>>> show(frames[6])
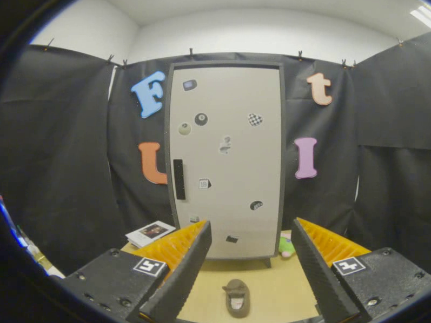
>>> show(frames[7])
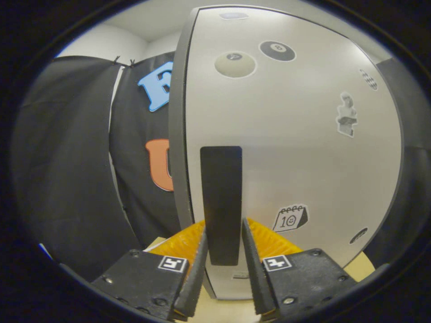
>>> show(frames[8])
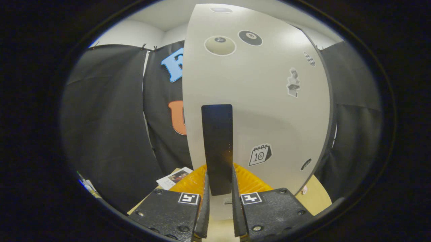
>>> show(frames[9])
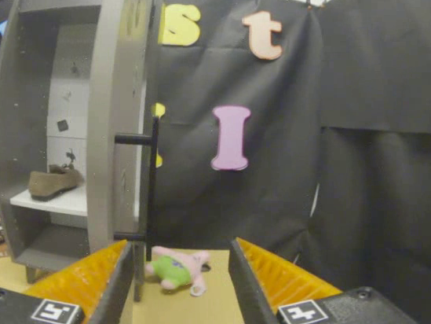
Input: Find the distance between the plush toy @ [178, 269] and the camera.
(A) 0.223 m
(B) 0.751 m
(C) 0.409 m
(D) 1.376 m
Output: (B)
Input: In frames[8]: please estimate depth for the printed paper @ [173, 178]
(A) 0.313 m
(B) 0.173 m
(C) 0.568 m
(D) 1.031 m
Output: (C)
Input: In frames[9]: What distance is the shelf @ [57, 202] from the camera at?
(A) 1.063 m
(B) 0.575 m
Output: (B)
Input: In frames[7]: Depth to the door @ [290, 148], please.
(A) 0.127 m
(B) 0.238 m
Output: (A)
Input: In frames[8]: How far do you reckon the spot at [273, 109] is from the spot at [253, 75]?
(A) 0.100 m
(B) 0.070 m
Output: (B)
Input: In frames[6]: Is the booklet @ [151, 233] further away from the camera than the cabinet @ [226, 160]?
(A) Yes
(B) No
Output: (A)
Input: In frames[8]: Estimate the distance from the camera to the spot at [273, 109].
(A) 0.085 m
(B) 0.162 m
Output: (B)
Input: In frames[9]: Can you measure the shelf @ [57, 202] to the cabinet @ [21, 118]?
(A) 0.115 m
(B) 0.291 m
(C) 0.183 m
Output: (B)
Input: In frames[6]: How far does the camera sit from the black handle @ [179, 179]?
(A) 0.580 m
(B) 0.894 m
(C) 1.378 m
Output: (A)
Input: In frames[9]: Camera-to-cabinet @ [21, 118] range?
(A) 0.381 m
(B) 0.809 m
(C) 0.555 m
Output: (C)
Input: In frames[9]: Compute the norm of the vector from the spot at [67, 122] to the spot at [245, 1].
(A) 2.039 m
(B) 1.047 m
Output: (B)
